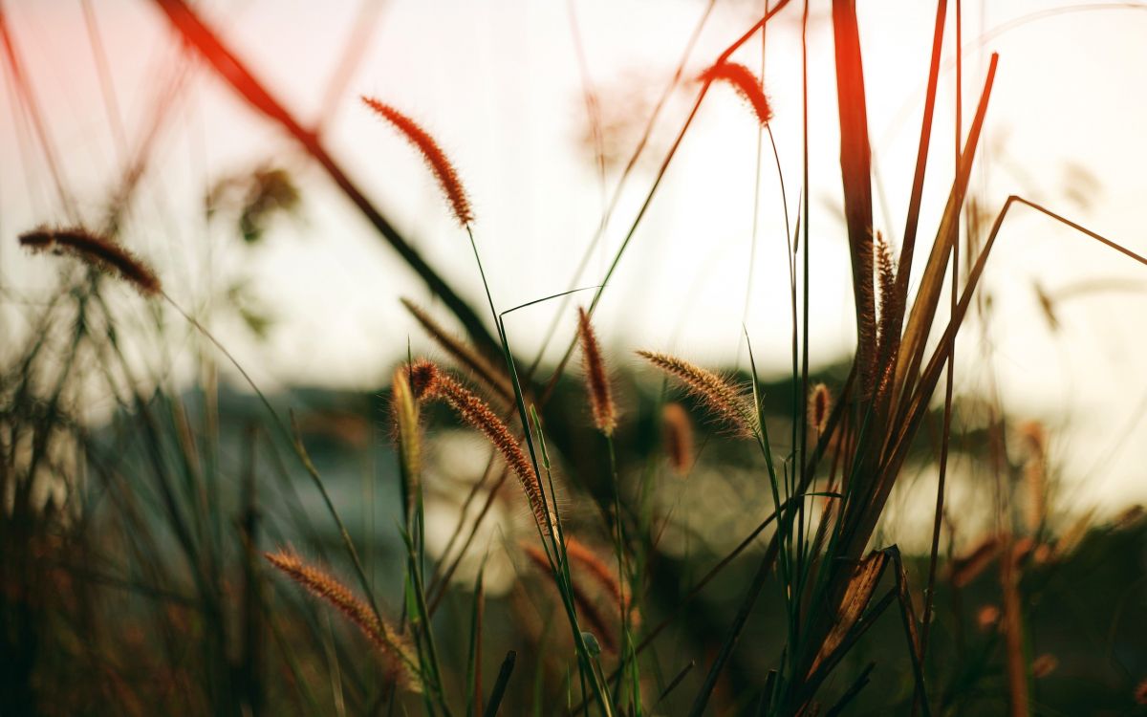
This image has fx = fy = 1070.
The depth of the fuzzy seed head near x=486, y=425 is 465 millimetres.
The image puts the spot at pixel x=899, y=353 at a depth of 432 millimetres.
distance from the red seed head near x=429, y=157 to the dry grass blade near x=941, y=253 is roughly 248 millimetres
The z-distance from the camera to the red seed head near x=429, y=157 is 529 millimetres.
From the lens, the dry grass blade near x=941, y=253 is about 433 millimetres away.
